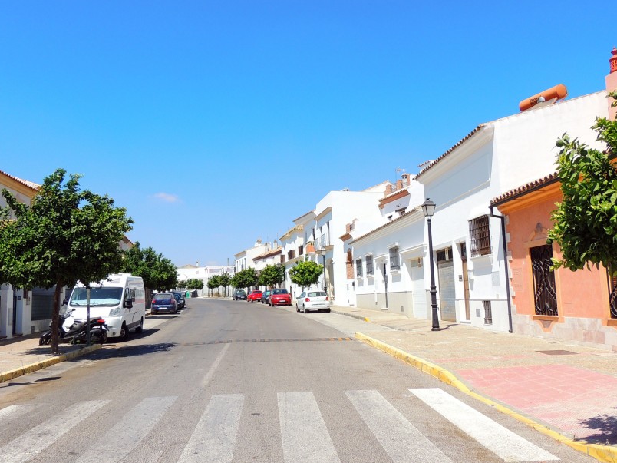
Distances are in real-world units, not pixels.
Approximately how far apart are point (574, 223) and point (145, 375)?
8.71 metres

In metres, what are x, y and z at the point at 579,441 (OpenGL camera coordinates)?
(2.73, -2.12, -5.56)

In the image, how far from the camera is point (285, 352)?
14.2m

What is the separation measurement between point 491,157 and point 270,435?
1330 cm

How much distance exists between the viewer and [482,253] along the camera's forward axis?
17.8 m

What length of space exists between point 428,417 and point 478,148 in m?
12.8

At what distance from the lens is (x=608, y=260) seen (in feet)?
15.9

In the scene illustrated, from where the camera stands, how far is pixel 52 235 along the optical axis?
1381 cm

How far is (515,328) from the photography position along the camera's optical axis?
15724 mm

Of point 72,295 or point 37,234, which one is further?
point 72,295

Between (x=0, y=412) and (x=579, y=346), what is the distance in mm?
11626

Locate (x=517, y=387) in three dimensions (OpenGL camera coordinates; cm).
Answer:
(318, -237, -838)

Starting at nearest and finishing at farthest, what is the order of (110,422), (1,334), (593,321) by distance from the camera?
(110,422) < (593,321) < (1,334)

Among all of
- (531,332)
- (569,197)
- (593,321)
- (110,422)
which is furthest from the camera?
(531,332)

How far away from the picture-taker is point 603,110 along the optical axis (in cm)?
1681

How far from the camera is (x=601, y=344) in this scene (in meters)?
12.0

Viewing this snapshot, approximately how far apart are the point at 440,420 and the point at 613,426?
188 cm

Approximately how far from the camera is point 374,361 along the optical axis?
1233 cm

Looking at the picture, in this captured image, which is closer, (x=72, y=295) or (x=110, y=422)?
(x=110, y=422)

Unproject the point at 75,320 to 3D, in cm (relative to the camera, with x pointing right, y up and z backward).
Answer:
(-743, -284, -1736)

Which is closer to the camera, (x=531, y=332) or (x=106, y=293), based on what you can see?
(x=531, y=332)

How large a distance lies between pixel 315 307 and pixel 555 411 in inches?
1147

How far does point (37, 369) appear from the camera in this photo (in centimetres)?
1241
